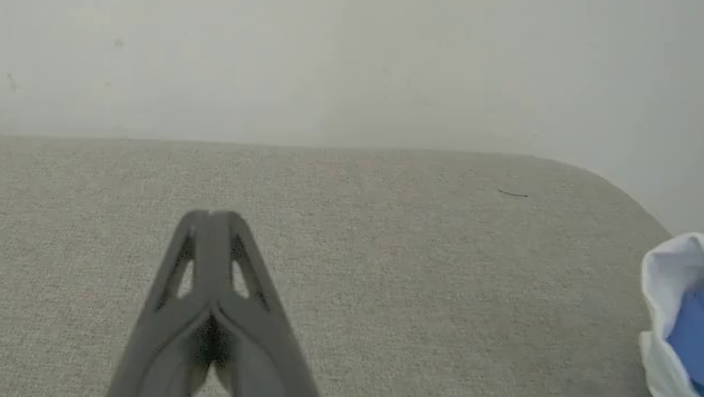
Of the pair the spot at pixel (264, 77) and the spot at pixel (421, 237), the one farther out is the spot at pixel (264, 77).
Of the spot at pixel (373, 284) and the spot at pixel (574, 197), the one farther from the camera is the spot at pixel (574, 197).
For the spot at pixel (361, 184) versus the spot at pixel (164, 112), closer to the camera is the spot at pixel (361, 184).
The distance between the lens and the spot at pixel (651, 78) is 594 mm.
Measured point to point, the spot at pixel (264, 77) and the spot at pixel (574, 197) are 291 mm apart.
